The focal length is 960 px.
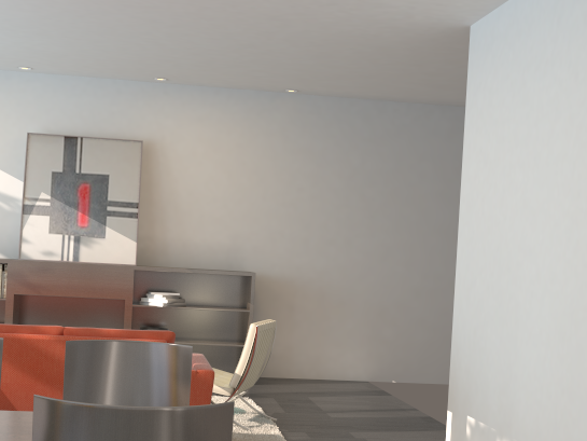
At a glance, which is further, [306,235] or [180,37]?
[306,235]

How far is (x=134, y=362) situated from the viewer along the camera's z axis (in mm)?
3660

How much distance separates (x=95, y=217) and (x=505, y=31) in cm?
502

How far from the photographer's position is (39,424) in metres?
2.18

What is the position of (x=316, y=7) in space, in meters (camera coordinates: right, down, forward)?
(0.16, -1.54, 7.02)

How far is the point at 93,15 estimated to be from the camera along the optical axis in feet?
24.9

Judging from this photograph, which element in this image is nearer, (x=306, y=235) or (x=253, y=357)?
(x=253, y=357)

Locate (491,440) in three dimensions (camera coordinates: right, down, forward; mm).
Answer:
(1317, 1461, 6310)

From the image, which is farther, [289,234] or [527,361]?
[289,234]

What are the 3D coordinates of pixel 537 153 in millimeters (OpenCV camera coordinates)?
(1495, -405, 5930)

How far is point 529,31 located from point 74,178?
5.43 metres

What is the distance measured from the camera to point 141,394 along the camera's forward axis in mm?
3637

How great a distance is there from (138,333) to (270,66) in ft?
14.0

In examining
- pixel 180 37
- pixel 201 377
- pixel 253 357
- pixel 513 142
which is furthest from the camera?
pixel 180 37

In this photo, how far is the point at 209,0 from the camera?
6.98 metres

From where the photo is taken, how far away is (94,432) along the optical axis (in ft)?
6.92

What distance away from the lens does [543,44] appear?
5977 mm

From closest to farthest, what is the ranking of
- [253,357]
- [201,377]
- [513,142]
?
[201,377]
[513,142]
[253,357]

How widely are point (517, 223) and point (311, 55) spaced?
317cm

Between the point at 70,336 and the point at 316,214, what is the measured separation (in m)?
5.46

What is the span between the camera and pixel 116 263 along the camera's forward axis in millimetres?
9906

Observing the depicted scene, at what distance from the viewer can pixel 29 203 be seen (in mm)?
9883

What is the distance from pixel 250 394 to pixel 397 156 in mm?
3321
